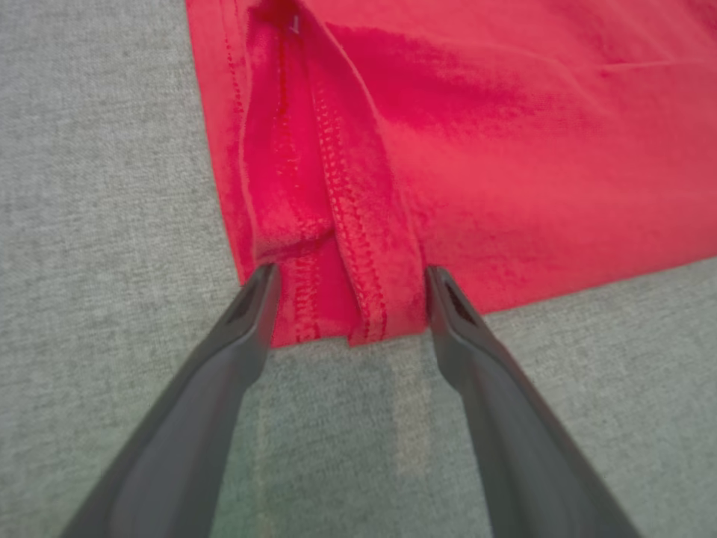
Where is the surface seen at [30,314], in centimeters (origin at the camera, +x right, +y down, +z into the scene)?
(-8.4, 1.2, 8.6)

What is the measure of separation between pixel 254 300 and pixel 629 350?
0.385 ft

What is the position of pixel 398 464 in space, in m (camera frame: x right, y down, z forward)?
(0.011, 0.052, 0.098)

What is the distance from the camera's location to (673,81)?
0.146 meters

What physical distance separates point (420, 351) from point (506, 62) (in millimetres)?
103

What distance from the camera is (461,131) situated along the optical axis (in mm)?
122

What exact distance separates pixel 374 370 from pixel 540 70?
4.73 inches

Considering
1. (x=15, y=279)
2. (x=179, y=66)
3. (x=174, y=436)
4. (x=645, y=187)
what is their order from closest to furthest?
(x=174, y=436) < (x=15, y=279) < (x=179, y=66) < (x=645, y=187)

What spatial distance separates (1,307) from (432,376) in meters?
0.115

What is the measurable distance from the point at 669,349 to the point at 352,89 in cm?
13.4

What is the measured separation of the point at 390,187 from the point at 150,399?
3.36 inches

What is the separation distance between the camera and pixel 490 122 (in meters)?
0.125

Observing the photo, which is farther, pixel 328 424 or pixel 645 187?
pixel 645 187

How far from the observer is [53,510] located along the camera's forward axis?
0.080 meters

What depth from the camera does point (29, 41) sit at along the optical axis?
0.336 ft

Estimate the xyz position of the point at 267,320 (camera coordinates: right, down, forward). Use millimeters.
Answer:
(-22, 12, 86)

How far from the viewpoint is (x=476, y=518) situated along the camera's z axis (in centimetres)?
10.1

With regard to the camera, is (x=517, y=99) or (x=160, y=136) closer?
(x=160, y=136)

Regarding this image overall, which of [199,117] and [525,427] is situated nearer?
[525,427]

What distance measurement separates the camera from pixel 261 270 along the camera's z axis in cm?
9.5

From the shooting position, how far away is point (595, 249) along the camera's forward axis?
4.70 inches

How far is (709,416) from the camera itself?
0.401 ft

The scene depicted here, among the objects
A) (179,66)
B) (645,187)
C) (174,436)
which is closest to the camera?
(174,436)
